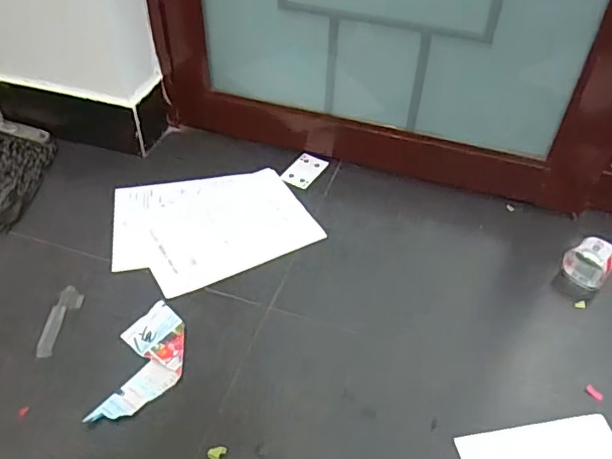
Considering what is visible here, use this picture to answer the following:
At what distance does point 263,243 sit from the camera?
931 mm

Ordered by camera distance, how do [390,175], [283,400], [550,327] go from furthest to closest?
1. [390,175]
2. [550,327]
3. [283,400]

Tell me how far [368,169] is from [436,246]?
22.5 cm

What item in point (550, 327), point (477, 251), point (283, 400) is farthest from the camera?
point (477, 251)

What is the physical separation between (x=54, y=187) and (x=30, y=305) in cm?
27.6

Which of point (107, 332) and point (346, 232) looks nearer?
point (107, 332)

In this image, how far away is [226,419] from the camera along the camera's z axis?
2.376 feet

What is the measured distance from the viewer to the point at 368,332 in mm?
822

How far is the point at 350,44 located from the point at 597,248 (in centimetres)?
50.4

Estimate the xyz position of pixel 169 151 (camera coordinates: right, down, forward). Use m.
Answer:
(-0.280, -0.160, 1.153)

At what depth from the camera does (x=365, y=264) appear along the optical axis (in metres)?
0.903

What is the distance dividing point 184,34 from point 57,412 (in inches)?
27.23

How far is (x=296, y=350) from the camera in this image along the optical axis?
0.797 m

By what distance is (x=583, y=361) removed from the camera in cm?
79.1

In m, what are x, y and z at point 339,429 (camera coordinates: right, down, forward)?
(0.043, 0.254, 0.714)

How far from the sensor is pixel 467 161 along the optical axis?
0.997m

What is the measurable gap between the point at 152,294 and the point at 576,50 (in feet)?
2.361

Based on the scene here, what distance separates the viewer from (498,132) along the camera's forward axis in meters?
0.925

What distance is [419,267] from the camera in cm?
90.9

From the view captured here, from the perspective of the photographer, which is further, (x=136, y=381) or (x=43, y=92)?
(x=43, y=92)

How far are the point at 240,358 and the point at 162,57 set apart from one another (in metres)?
0.594

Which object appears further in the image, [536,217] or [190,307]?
[536,217]

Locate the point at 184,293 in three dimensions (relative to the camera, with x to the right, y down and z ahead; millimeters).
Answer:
(-186, 98, 862)
